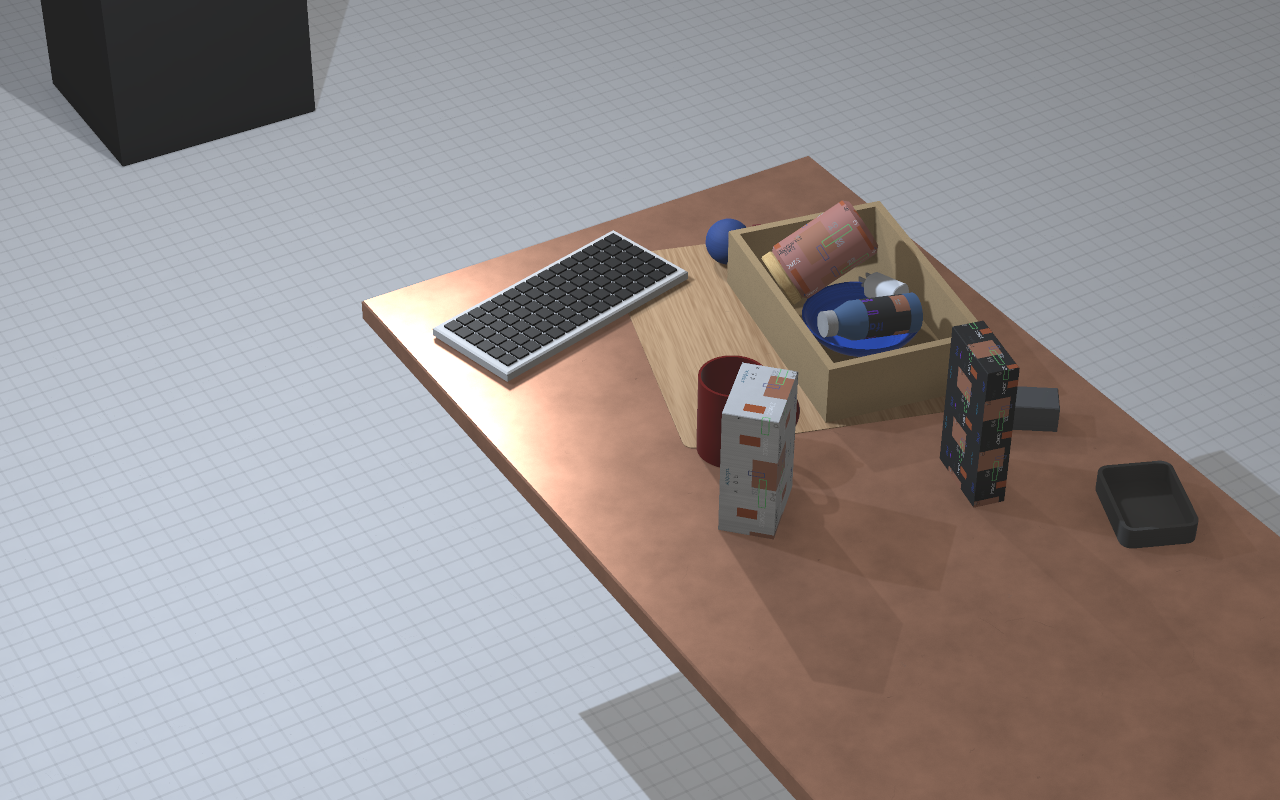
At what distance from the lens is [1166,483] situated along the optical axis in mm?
2902

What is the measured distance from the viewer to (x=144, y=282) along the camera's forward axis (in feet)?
14.64

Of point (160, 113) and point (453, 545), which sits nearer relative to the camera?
point (453, 545)

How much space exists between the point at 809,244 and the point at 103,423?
1.51 m

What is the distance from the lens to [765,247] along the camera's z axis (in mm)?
3188

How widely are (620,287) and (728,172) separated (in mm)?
1618

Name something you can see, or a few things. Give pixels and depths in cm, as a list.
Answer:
- bottle (873, 317): 302.3 cm
- jar (820, 252): 308.1 cm

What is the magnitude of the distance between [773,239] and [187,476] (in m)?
1.25

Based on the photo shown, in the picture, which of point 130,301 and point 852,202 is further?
point 130,301

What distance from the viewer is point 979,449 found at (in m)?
2.82

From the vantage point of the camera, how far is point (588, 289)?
3.17 metres

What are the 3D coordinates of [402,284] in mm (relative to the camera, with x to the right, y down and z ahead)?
(-404, -197, 4463)

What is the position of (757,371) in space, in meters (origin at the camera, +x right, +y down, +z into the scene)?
(0.125, -0.030, 2.799)

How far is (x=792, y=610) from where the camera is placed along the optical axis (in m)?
2.73

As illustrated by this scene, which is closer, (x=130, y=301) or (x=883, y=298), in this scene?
(x=883, y=298)

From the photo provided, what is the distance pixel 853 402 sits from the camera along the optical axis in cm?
298.5

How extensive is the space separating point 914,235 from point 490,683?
1.34m

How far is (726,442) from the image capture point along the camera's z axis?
9.062 feet
